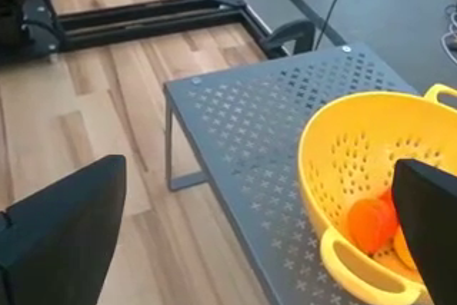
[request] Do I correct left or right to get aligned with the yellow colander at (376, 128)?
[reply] Right.
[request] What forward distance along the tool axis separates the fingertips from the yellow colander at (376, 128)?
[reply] ~22 centimetres.
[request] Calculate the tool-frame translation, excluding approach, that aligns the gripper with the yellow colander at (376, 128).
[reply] 10 centimetres right and 9 centimetres down.
